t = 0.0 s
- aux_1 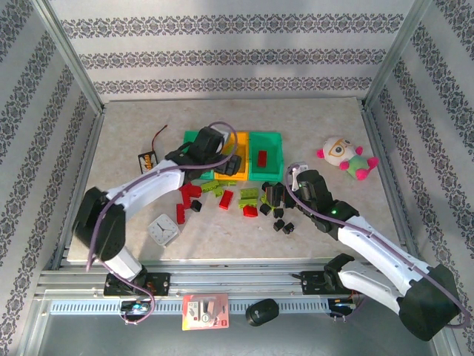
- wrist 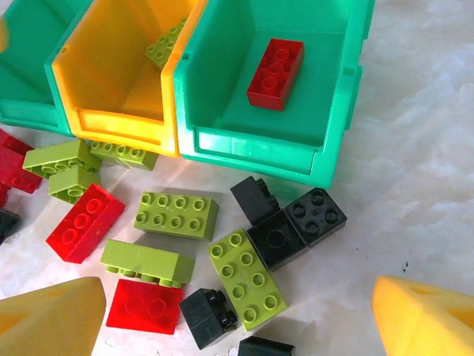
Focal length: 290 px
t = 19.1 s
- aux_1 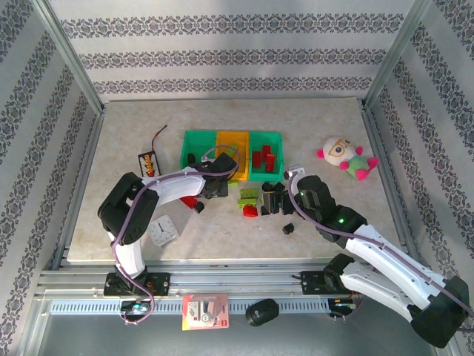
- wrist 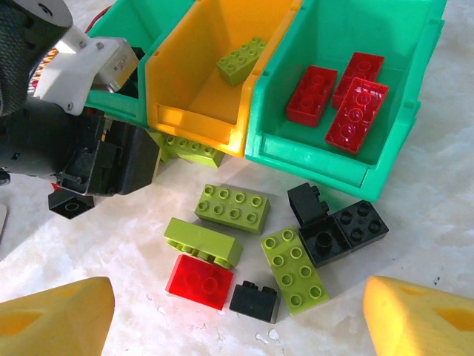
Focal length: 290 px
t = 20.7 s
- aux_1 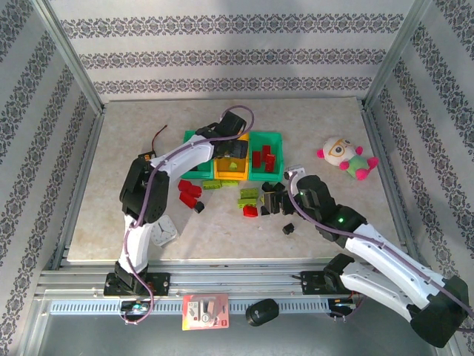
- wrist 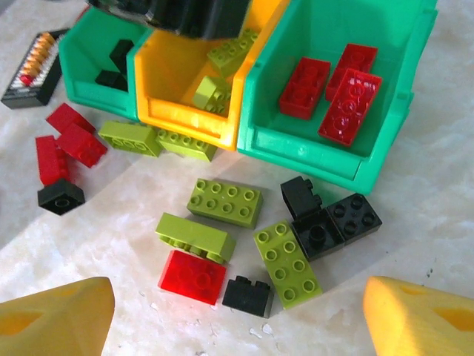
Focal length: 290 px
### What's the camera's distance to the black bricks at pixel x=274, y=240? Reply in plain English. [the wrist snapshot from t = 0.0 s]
The photo places the black bricks at pixel x=274, y=240 at a depth of 0.204 m.

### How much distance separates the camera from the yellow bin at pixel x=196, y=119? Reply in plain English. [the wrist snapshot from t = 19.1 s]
The yellow bin at pixel x=196, y=119 has a depth from the camera of 0.289 m.

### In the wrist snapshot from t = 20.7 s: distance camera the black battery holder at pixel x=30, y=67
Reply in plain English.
In camera coordinates, the black battery holder at pixel x=30, y=67 has a depth of 0.423 m.

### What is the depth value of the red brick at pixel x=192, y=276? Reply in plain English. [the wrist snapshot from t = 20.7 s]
The camera is separated from the red brick at pixel x=192, y=276 by 0.238 m.

